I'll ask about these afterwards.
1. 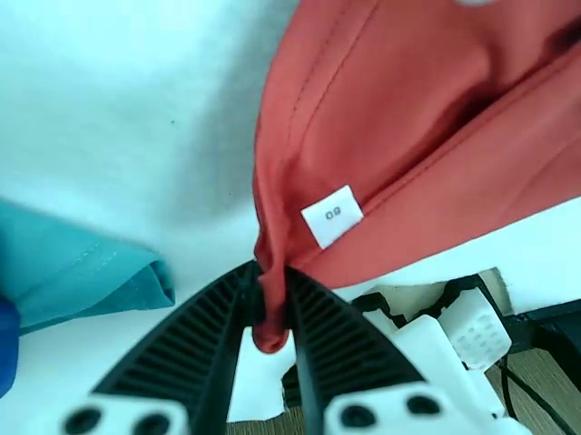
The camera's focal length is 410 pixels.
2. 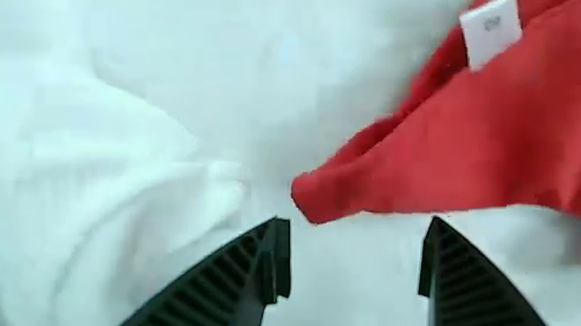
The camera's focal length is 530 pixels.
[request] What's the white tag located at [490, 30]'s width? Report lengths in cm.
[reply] 1.6 cm or so.
